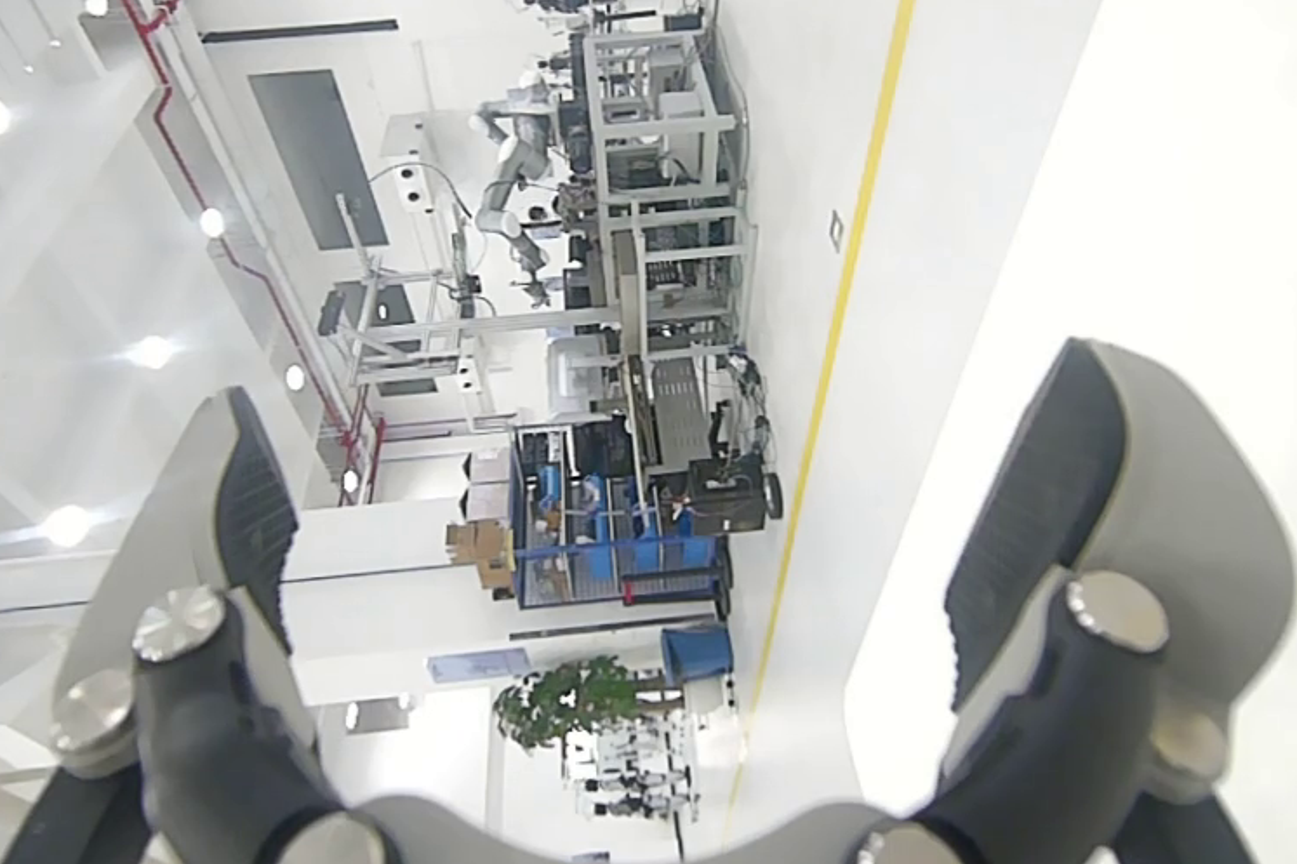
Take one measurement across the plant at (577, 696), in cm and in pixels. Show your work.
Real span ≈ 111.2 cm
Opposite edges: (498, 723), (634, 678)
Span in pixels = √((634 − 498)² + (723 − 678)²) = 143 px
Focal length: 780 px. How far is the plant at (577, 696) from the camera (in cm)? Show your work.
Depth = focal length × real span / span in pixels = 780 × 111.2 / 143 = 606.5 cm
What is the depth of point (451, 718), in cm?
696.7
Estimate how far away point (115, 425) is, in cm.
580.8
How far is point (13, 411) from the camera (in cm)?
502.6
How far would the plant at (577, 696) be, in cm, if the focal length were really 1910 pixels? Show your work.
Depth = focal length × real span / span in pixels = 1910 × 111.2 / 143 = 1485.3 cm
